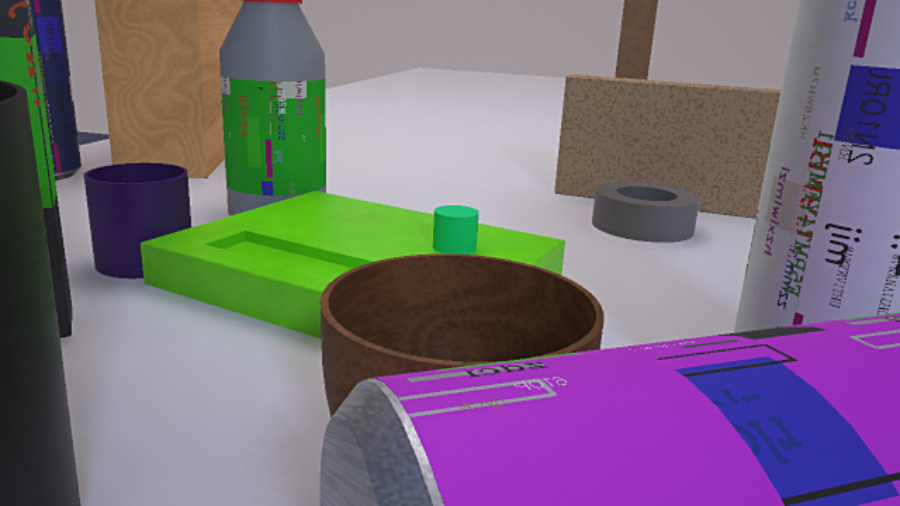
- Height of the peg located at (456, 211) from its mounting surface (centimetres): 1.5
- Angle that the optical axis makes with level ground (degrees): 19
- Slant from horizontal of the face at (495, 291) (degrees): 88
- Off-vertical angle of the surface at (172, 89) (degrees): 0
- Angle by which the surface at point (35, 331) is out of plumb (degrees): 0
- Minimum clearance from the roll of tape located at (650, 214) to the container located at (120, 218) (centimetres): 20.5
